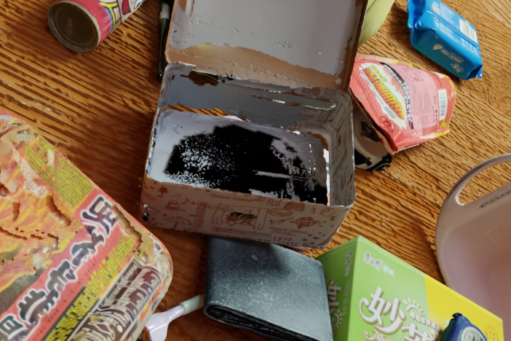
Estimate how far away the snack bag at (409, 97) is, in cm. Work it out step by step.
Endpoints: (350, 91), (455, 91)
Real size ≈ 12.7 cm
Size in pixels = 455 − 350 = 105 px
Focal length ≈ 670 px
Depth = focal length × real size / size in pixels = 670 × 12.7 / 105 = 81.0 cm
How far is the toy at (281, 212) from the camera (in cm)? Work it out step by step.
Endpoints: (226, 215), (347, 214)
Real size ≈ 12.2 cm
Size in pixels = √((347 − 226)² + (215 − 214)²) = 121 px
Depth = focal length × real size / size in pixels = 670 × 12.2 / 121 = 67.6 cm
